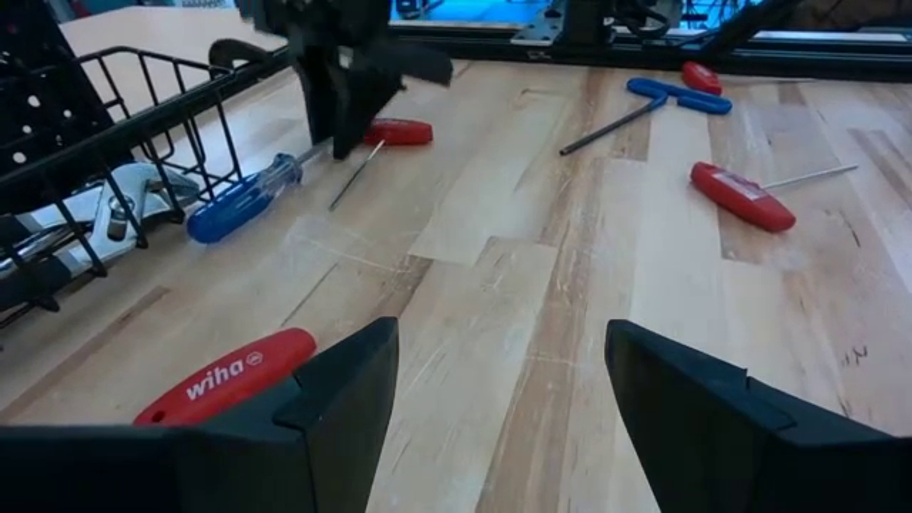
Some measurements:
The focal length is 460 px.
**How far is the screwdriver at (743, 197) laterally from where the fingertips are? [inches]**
Right by 6.5 in

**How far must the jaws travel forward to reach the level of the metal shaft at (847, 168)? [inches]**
9.4 in

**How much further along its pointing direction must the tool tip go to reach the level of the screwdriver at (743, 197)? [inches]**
7.4 in

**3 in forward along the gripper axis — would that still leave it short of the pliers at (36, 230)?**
Yes

